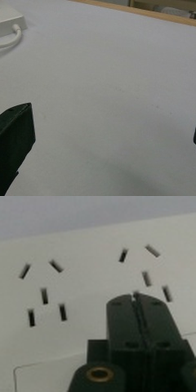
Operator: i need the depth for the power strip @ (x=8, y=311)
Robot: It's 5.2 in away.
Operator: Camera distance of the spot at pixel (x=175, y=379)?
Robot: It's 3.0 in away.
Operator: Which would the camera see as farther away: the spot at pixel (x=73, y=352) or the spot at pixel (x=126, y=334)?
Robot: I'd go with the spot at pixel (x=73, y=352).
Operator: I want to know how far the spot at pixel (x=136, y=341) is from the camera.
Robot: Roughly 3.2 in from the viewpoint.
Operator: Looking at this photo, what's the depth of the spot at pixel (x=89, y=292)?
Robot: I'd say 5.4 in.
